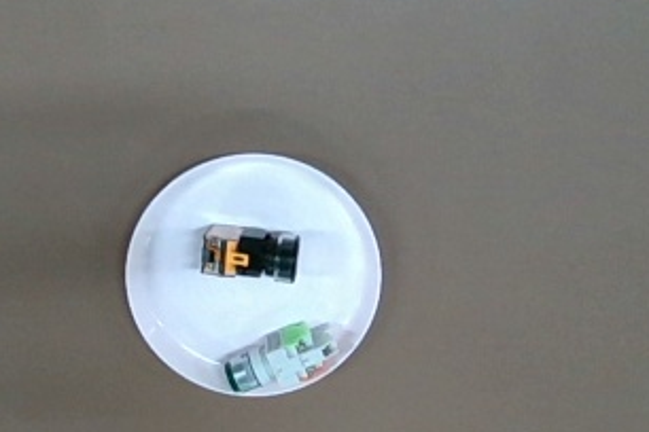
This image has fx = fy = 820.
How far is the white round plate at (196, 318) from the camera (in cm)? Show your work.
Physical size ~ 18.6 cm
Edges: (126, 275), (380, 275)
Size in pixels = 380 - 126 = 254 px
Distance from the camera = focal length * physical size / size in pixels = 820 * 18.6 / 254 = 60.0 cm
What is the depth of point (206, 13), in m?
0.57
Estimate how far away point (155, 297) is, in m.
0.61
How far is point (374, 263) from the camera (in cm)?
59.8
